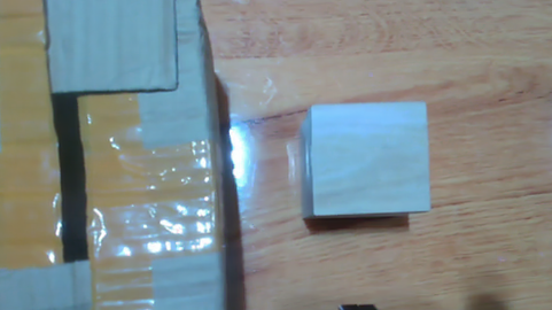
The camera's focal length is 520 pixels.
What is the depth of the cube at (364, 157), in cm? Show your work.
Physical span ~ 5.8 cm
Edge pixels: (363, 103), (366, 215)
Span in pixels = sqrt((366 - 363)**2 + (215 - 103)**2) = 112 px
Depth = focal length * physical span / span in pixels = 520 * 5.8 / 112 = 26.9 cm
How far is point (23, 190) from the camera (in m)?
0.203
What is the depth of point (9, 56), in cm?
20.5
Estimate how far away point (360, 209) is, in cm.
26.6
